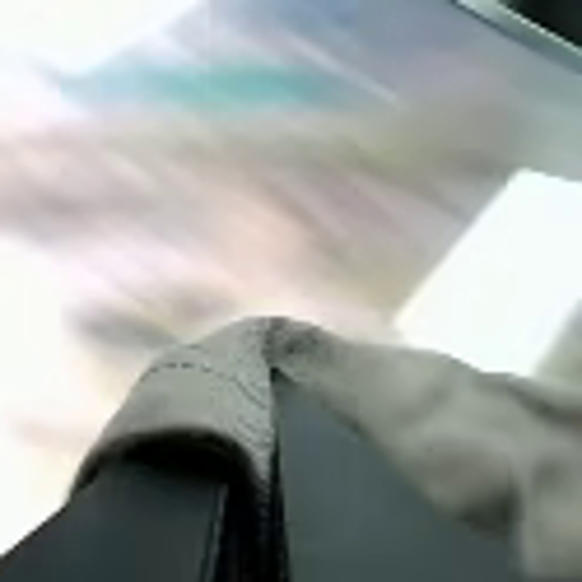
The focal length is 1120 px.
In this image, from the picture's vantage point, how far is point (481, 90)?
1163 millimetres

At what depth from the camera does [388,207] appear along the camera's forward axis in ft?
3.30

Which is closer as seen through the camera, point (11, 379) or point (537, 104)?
point (11, 379)

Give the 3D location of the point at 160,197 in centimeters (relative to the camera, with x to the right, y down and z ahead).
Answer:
(-11.2, -8.0, 95.5)

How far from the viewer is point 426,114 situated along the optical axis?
1114 mm

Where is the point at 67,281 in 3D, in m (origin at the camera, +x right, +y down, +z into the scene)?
(-0.175, -0.007, 0.870)

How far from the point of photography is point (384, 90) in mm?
1127

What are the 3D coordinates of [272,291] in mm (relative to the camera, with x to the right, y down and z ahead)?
(-15, 0, 909)

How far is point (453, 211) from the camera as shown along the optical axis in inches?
40.18

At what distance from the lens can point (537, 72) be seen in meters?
1.21

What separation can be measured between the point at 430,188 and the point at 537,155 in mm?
138

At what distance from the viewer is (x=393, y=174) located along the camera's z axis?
3.408 feet

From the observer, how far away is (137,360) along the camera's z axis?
2.733ft

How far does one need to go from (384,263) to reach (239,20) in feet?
1.15

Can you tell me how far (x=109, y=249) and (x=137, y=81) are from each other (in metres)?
0.22

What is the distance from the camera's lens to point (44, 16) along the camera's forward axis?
108.3cm

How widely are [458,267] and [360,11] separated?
384 millimetres

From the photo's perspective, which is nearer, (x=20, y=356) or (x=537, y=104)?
(x=20, y=356)

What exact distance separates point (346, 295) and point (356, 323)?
30 mm

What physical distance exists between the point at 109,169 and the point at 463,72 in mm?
421
